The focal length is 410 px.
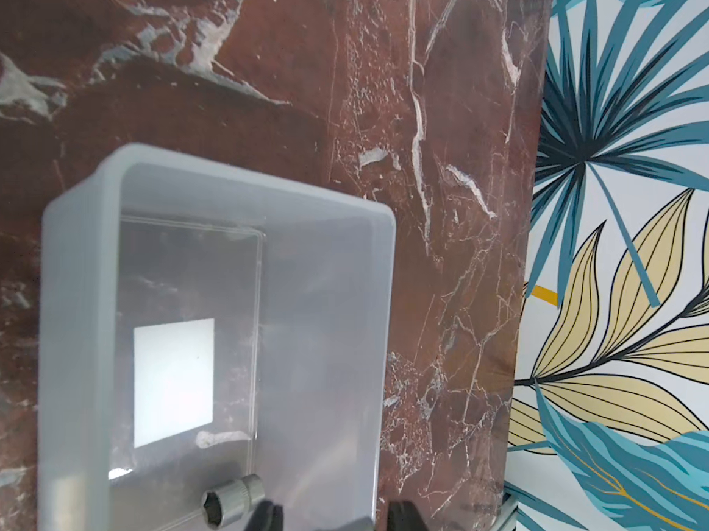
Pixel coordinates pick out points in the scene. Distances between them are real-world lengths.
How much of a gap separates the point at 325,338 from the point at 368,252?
42 millimetres

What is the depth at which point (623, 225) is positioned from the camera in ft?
1.807

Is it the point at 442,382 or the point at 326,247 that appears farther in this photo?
the point at 442,382

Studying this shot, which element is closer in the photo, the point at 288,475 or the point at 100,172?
the point at 100,172

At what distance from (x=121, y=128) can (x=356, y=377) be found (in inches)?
5.04

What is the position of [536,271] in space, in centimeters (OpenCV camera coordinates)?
(26.3, 1.0, 61.2)

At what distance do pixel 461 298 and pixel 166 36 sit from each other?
0.318 m

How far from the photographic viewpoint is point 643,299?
0.533 meters

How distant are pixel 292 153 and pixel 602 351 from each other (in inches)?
20.49

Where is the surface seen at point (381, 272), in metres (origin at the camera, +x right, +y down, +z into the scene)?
(0.010, 0.003, 0.165)

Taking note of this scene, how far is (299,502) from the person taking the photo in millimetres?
187

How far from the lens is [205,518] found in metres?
0.175

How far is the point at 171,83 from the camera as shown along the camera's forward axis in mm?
162

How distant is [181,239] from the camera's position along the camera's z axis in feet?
0.549

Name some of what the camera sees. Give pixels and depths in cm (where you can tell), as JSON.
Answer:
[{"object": "smaller socket", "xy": [235, 499], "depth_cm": 17.5}, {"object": "storage box", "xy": [79, 326]}]

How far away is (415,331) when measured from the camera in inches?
13.15

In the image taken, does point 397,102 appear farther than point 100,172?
Yes

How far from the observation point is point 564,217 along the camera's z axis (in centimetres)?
59.4
